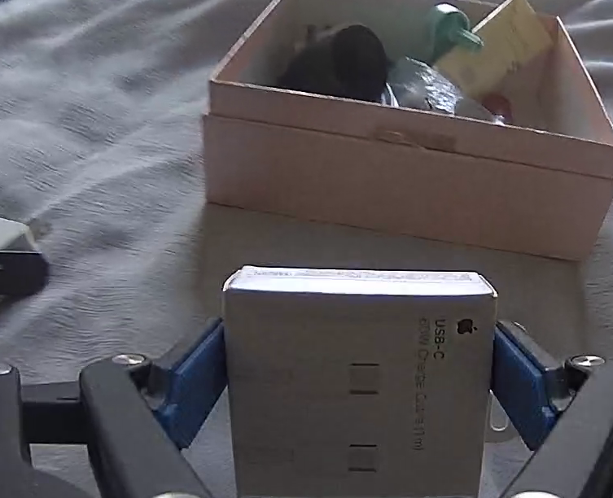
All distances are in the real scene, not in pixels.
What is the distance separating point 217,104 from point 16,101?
198 mm

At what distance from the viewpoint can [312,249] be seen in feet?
0.940

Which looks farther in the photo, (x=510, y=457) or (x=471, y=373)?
(x=510, y=457)

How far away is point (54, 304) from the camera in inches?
9.69

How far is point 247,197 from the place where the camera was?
304 millimetres

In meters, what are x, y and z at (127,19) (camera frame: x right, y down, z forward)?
(-0.152, -0.186, 0.462)

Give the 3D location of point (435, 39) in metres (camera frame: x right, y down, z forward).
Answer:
(0.085, -0.139, 0.380)

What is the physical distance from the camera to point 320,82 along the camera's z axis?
0.331 m

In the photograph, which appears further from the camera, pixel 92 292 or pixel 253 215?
pixel 253 215

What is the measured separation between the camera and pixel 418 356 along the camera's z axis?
0.378 ft

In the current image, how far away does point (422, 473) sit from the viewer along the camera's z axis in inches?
4.66

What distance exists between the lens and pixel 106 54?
43.7 cm

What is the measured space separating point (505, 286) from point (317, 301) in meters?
0.184

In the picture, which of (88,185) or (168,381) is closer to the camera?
(168,381)

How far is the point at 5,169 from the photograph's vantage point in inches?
12.51

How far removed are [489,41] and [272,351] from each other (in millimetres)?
335

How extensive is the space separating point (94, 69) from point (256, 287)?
0.367m

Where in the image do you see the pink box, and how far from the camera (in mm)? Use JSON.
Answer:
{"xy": [413, 157], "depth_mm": 270}

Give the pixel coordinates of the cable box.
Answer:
[356,385]
